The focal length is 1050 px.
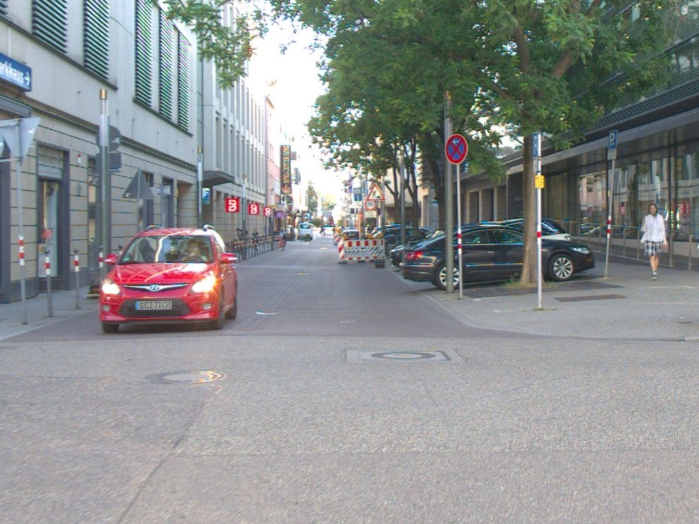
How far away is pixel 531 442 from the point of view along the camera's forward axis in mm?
7128

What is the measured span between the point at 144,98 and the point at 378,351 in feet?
91.7

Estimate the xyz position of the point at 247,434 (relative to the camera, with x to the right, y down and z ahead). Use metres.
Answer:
(-0.72, 1.16, 7.54)

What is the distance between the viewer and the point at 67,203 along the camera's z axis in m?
27.4

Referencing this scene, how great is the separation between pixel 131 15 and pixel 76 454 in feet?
99.9

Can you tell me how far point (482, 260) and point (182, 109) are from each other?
26032 mm

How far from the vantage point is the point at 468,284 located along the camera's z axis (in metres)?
26.1

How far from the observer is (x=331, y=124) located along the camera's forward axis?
6142cm

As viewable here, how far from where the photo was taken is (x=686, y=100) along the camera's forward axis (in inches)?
1080

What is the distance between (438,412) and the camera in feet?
26.6

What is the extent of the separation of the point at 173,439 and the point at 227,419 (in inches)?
30.1

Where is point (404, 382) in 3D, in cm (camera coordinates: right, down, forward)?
(50, 103, 951)

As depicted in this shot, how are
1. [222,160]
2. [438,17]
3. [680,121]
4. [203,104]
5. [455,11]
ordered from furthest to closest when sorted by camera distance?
1. [222,160]
2. [203,104]
3. [680,121]
4. [455,11]
5. [438,17]

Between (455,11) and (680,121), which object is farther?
(680,121)

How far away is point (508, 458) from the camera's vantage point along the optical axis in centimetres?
665

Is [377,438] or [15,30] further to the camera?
[15,30]

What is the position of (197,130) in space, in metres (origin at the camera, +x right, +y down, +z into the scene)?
(-7.47, -6.16, 51.99)

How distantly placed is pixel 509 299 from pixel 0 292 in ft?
34.3

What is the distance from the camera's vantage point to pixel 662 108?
1163 inches

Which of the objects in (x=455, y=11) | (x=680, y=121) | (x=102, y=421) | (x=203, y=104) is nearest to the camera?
(x=102, y=421)

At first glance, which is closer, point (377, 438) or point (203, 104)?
point (377, 438)

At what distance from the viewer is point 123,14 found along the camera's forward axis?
34280mm

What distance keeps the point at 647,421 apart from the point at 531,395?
1.35 metres
